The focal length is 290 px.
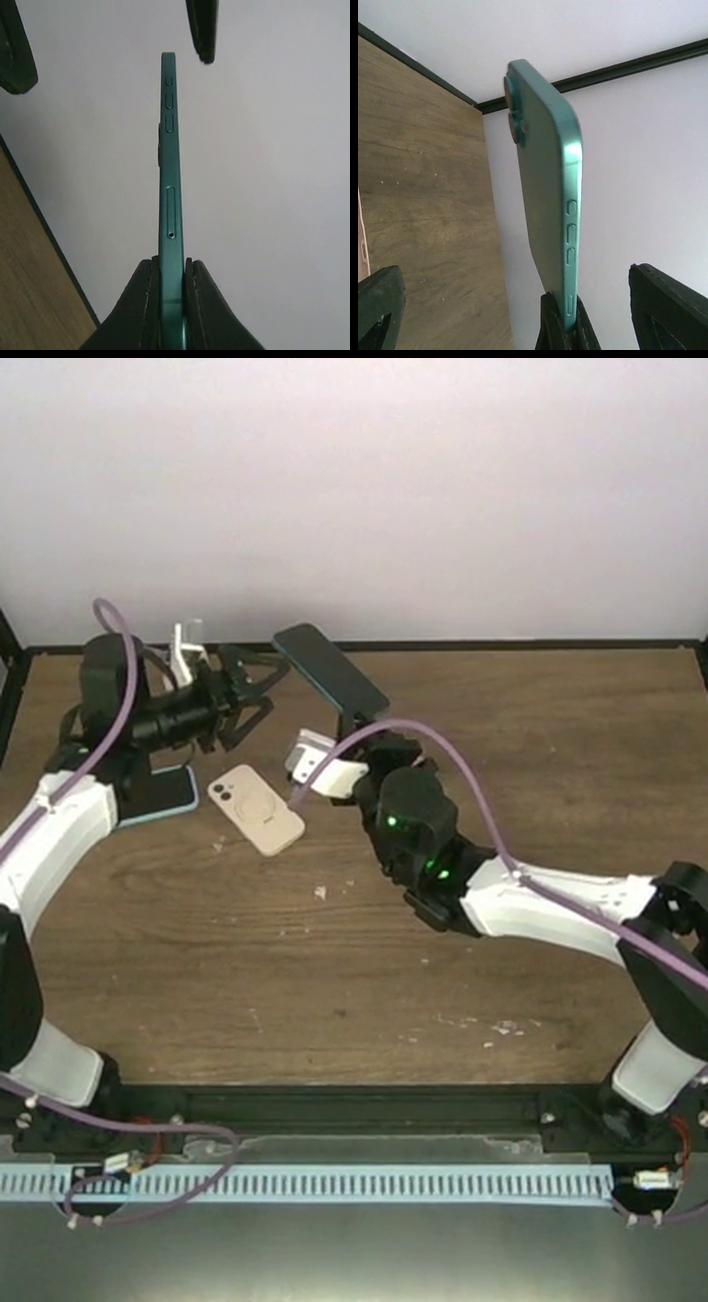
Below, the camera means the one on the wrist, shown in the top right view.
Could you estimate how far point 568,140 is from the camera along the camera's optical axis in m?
0.093

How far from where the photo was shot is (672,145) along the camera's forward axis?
0.747 meters

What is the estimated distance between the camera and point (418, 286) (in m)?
0.445

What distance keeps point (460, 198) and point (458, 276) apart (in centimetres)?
16.6

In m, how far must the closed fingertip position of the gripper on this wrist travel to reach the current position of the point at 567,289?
0.051

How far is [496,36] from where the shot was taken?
56.2 cm

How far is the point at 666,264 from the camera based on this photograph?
72.8 centimetres

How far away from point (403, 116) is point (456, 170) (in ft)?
0.586

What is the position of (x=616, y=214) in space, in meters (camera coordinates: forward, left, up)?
(0.770, -0.218, -0.105)

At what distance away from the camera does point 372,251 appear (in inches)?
14.64

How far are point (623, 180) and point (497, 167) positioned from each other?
1.184ft

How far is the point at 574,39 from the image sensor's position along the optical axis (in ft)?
2.032

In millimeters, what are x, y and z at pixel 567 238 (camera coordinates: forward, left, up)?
(117, -14, -26)

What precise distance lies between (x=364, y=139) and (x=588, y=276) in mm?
637

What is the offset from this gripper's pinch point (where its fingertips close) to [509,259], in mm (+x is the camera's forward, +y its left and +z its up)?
(735, 62, -210)

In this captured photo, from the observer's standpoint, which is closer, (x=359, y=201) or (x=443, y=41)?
(x=359, y=201)

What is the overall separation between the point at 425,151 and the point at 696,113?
655 millimetres

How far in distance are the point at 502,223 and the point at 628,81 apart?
529 mm

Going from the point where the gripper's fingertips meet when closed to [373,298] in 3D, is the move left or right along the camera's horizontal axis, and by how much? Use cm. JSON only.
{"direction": "left", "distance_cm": 3.6}

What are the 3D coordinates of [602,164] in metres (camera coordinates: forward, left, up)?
(0.790, -0.186, 0.028)

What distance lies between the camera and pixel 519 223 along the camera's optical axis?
2.731ft

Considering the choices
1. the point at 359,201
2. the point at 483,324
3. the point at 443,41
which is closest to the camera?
the point at 359,201

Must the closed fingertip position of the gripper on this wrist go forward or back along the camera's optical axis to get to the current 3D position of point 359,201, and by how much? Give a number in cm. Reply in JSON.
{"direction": "forward", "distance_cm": 25.8}

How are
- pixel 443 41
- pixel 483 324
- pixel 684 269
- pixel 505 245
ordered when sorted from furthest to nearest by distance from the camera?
1. pixel 505 245
2. pixel 684 269
3. pixel 483 324
4. pixel 443 41

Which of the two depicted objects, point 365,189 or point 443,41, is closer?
point 365,189

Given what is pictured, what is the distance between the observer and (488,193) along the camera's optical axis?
767mm
